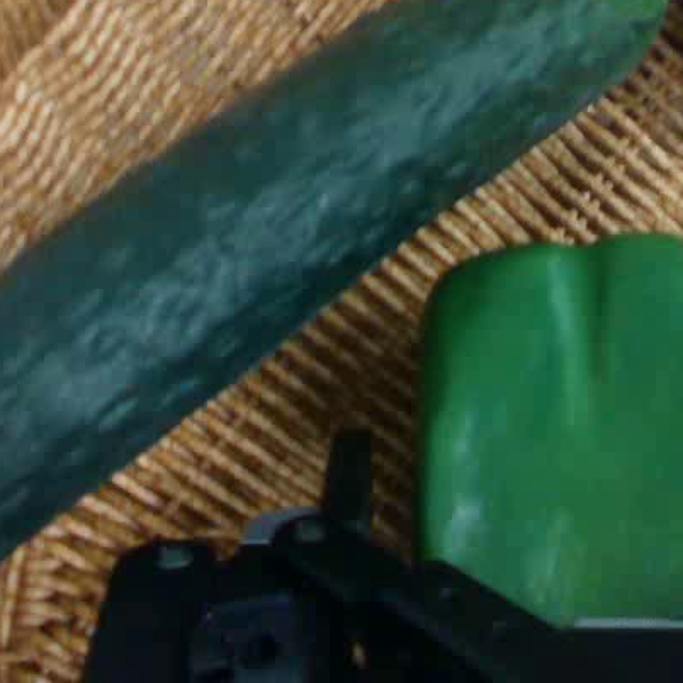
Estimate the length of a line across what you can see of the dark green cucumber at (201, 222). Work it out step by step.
Real size ~ 3.5 cm
Edge pixels: (153, 160), (289, 334)
Apparent size = sqrt((289 - 153)**2 + (334 - 160)**2) = 221 px
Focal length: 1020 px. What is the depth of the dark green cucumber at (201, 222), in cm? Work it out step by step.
Depth = focal length * real size / apparent size = 1020 * 3.5 / 221 = 16.2 cm
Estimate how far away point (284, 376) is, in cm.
21.5
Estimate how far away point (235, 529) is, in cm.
21.0
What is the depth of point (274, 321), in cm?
16.0
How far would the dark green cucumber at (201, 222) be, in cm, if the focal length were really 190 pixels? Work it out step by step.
Depth = focal length * real size / apparent size = 190 * 3.5 / 221 = 3.0 cm
